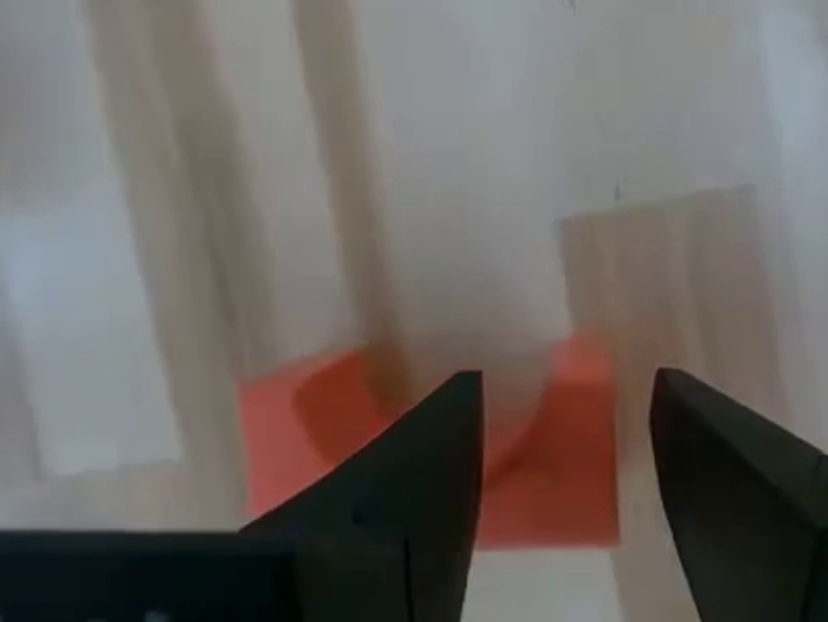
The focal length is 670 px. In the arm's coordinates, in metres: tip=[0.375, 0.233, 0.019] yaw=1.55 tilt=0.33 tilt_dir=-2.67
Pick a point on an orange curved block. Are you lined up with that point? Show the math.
Orange curved block: at (551, 451)
Spot straight below the gripper: (575, 395)
Offset right in the image ≈ -0.004 m
Offset up in the image ≈ -0.010 m
Image right, in the arm's axes = (cos(yaw), sin(yaw)) = (cos(1.55), sin(1.55)) = (0.021, 1.000)
Image up, in the arm's axes = (-sin(yaw), cos(yaw)) = (-1.000, 0.021)
Move = offset right × image right + offset up × image up = -0.004 × (0.021, 1.000) + (-0.010) × (-1.000, 0.021) = (0.010, -0.004) m
Goal = tip + move = (0.375, 0.233) + (0.010, -0.004) = (0.385, 0.229) m
Length of the move = √(0.010² + (-0.004)²) = 0.011 m
Lined up (within 0.02 m)? 0.011 < 0.02, so yes
